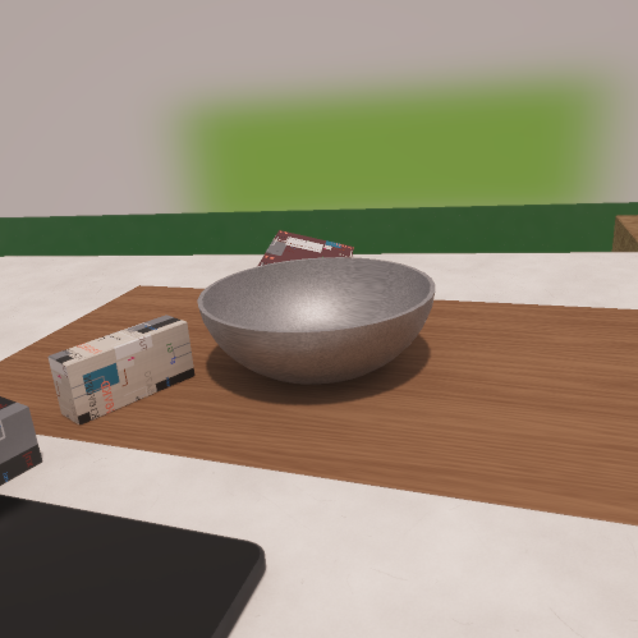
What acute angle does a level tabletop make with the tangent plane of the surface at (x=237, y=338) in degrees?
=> 78
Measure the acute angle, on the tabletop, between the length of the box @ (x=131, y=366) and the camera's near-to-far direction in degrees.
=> 45
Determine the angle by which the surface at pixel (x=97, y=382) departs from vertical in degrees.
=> 0
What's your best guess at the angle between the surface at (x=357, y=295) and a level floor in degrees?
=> 57
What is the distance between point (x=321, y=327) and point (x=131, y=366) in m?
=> 0.148
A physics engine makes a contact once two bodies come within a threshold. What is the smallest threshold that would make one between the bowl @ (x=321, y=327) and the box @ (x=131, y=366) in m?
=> 0.011
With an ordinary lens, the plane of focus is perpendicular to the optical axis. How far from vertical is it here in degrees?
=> 20
